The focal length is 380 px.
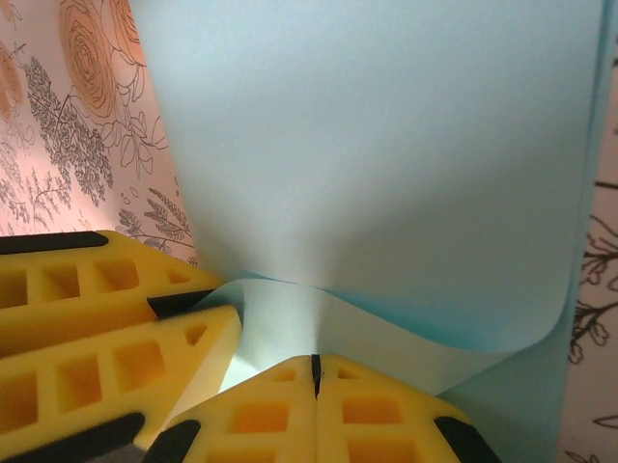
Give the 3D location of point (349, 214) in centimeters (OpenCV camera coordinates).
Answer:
(0.7, -0.3, 7.2)

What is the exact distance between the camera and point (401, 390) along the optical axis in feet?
0.234

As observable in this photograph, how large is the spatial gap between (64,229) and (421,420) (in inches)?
9.31

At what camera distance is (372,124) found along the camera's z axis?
0.205 ft

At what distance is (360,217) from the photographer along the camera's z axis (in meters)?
0.070

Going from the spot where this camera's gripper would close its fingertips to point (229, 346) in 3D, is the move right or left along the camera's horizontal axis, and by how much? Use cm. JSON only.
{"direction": "left", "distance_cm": 2.3}

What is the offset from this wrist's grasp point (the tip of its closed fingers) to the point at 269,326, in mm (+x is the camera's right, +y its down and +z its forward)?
(-12, -10, 7)

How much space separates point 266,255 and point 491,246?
0.054 m

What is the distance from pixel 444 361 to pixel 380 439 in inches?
0.75

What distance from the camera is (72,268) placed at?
0.092 meters

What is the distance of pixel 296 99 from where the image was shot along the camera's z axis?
71 mm

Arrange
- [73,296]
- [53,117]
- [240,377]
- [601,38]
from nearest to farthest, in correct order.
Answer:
[601,38], [73,296], [240,377], [53,117]

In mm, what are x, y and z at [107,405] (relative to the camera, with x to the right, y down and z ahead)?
(-37, 32, 68)

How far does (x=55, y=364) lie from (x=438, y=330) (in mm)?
71

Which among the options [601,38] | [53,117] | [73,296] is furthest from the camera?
[53,117]

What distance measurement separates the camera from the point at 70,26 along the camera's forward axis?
0.127 meters

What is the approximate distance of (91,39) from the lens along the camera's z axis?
120mm

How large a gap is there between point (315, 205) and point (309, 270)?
16mm

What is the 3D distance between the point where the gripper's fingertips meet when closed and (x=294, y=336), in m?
0.011

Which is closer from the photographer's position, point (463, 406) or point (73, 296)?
point (463, 406)

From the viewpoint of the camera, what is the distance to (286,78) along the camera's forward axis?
0.071 m

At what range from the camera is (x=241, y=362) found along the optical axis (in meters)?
0.114

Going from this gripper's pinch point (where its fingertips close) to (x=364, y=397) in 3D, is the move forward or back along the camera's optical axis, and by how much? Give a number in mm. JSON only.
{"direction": "back", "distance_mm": 23}

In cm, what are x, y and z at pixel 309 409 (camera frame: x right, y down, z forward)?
(0.0, 3.1, 6.5)

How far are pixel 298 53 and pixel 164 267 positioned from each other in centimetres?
6.5

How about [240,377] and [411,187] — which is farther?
[240,377]
